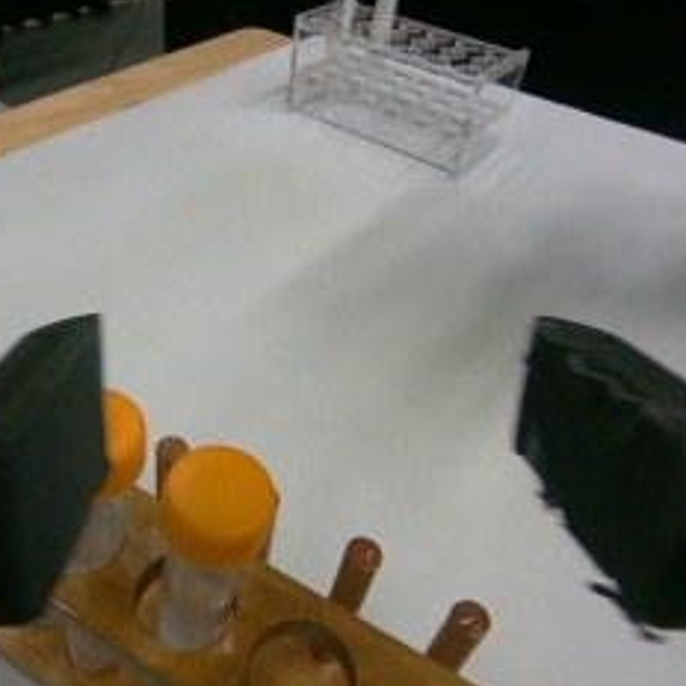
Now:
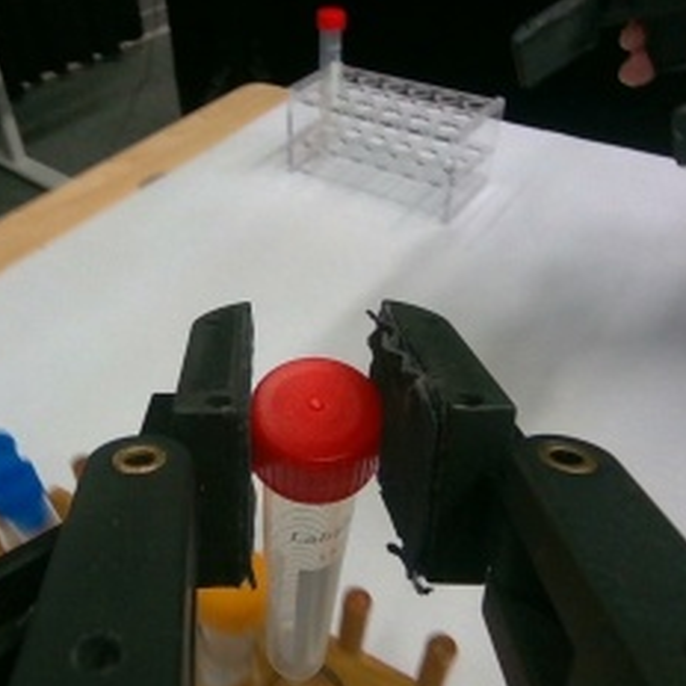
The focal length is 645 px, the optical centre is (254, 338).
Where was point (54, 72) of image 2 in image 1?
[38, 20]
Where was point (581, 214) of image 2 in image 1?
[595, 186]
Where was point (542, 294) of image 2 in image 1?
[555, 259]
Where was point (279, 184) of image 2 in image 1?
[275, 122]
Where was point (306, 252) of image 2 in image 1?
[300, 191]
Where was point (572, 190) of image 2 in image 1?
[586, 163]
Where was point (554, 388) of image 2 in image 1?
hidden
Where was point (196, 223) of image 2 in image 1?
[181, 150]
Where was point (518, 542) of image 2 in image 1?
on the gripper
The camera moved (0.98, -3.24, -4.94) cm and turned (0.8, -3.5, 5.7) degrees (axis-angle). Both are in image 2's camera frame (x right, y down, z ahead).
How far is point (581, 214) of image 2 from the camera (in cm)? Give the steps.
Match in image 1: (595, 186)
Lens distortion: small
Without the rotation = (595, 186) rotated by (-0.8, 3.5, -5.7) degrees = (629, 154)
Parallax in y = 154 - 214 = -60 px
Pixels from centre = 154 - 338 = -184 px
Depth = (focal length * move down - pixels from centre * move ahead) / parallax = (645 * (-3.24) - (-184) * (-4.94)) / (-60) = (-2089.8 - 908.96) / (-60) = -2998.76 / (-60) = 50.0 cm
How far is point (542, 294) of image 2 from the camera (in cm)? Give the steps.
Match in image 1: (555, 259)
Lens distortion: small
Without the rotation = (555, 259) rotated by (-0.8, 3.5, -5.7) degrees = (594, 233)
Parallax in y = 233 - 294 = -61 px
Pixels from centre = 233 - 338 = -105 px
Depth = (focal length * move down - pixels from centre * move ahead) / parallax = (645 * (-3.24) - (-105) * (-4.94)) / (-61) = (-2089.8 - 518.7) / (-61) = -2608.5 / (-61) = 42.8 cm
